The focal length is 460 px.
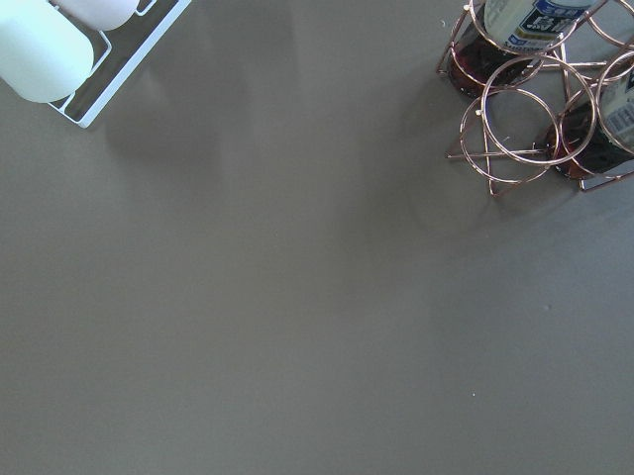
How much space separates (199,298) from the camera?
0.458 metres

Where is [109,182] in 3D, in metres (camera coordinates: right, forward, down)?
(-0.217, 0.480, -0.060)

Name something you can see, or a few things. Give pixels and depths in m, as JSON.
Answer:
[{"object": "rack", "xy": [510, 139], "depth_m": 0.482}]

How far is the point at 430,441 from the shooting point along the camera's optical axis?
431mm

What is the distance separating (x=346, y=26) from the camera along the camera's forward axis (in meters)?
0.508

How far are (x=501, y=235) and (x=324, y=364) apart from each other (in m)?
0.220

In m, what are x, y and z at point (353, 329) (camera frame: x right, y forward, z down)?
(0.035, 0.451, 0.087)

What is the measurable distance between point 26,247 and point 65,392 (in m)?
0.152

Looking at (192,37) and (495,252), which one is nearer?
(495,252)

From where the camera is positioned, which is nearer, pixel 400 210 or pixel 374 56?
pixel 400 210

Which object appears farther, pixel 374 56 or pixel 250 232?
pixel 374 56

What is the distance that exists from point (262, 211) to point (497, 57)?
0.848 feet

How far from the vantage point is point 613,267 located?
457mm

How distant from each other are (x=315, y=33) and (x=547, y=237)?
0.328 meters

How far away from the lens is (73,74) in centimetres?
39.2

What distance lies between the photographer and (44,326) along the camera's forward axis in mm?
456

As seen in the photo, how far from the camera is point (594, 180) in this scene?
1.552 feet

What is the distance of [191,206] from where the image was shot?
1.557 ft
